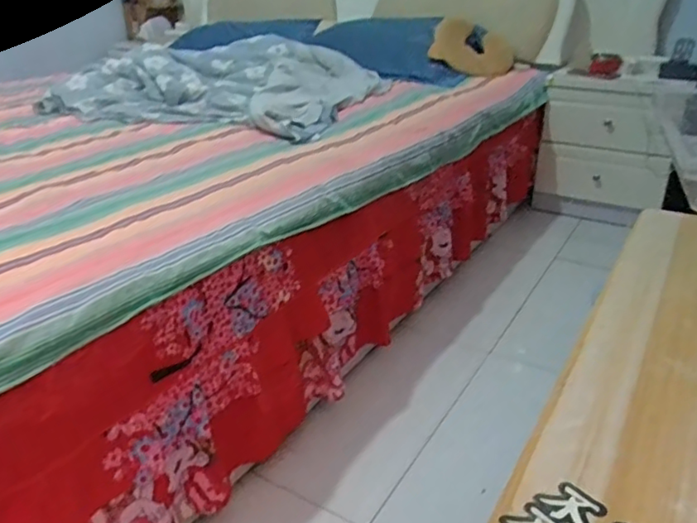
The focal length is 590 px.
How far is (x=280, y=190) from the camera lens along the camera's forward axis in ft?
3.565

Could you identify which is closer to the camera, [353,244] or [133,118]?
[353,244]

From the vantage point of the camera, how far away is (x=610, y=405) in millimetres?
487

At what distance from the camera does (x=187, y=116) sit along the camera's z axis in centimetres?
156.8

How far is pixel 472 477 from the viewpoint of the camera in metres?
1.105

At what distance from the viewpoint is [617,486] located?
1.353 feet

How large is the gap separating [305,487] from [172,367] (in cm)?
38.3

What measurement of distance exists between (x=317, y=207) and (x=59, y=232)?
0.438 m

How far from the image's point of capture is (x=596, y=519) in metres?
0.393

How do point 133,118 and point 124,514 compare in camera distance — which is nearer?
point 124,514

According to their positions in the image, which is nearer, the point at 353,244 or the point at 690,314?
the point at 690,314

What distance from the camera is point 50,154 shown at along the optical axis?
4.207 ft

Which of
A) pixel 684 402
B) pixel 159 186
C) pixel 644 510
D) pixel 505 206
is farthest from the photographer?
pixel 505 206

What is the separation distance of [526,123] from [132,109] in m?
1.287

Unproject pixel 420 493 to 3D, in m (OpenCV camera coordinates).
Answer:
(0.132, 0.427, 1.093)

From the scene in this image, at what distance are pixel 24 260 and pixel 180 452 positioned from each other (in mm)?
360

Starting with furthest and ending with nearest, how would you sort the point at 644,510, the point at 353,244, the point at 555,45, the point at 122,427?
the point at 555,45, the point at 353,244, the point at 122,427, the point at 644,510

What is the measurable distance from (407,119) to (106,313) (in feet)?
3.243

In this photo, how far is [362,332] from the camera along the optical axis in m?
1.356

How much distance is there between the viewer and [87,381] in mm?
753

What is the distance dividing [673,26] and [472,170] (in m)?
1.148

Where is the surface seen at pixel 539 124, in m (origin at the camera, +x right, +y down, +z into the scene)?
(0.694, -0.498, 2.159)

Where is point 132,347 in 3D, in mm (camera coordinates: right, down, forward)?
(-291, 116, 798)
